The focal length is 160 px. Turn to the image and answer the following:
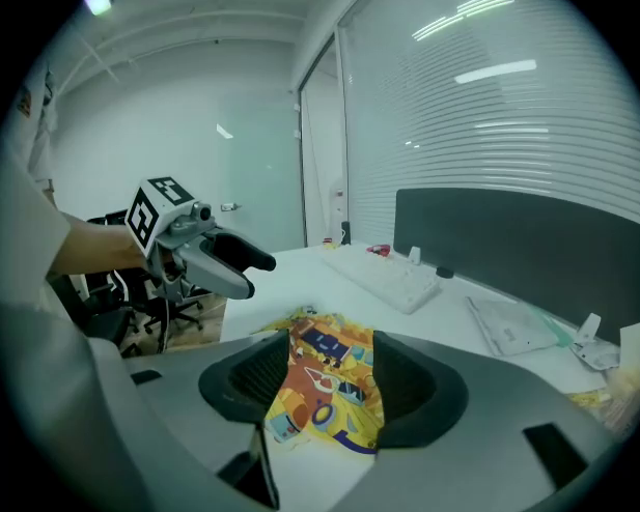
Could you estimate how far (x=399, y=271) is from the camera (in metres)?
0.368

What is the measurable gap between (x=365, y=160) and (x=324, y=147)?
132.4 centimetres

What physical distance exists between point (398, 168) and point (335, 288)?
0.514 meters

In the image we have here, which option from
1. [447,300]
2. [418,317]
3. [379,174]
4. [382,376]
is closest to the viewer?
[382,376]

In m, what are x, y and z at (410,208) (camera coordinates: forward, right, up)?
(0.477, 0.309, 0.162)

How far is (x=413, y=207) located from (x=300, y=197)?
141.9 centimetres

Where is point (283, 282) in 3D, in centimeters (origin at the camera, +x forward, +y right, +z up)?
(43.1, -10.2, -7.4)

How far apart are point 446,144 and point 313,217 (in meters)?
1.639

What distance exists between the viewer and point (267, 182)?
60.68 inches

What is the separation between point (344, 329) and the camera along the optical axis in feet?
0.818

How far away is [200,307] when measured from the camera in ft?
4.714

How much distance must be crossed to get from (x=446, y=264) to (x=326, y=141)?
74.82 inches

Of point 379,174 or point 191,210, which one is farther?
point 379,174

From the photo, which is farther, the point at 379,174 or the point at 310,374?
the point at 379,174

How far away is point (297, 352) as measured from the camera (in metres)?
0.207

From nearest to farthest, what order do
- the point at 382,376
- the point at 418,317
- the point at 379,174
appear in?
the point at 382,376, the point at 418,317, the point at 379,174

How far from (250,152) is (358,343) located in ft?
6.119

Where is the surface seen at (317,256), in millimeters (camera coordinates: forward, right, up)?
(628, -8, -2)

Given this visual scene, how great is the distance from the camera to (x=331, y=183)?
6.395 feet

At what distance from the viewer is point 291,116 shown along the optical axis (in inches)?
54.10

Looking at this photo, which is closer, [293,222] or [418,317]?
[418,317]

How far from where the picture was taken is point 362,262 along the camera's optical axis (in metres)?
0.454

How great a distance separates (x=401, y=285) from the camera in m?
0.317
